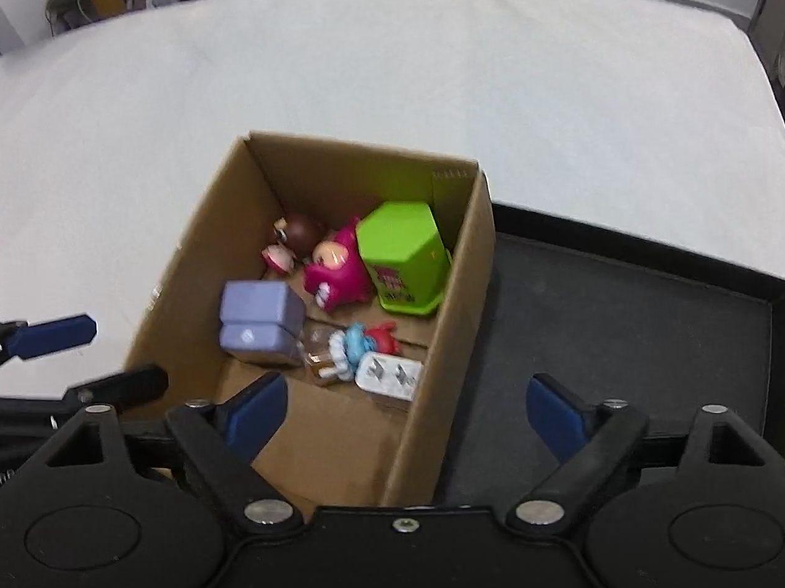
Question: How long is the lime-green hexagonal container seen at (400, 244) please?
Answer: Approx. 2.9 in

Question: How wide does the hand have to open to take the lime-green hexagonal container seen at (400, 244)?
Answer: Approx. 1.8 in

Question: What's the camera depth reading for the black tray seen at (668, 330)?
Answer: Approx. 10.9 in

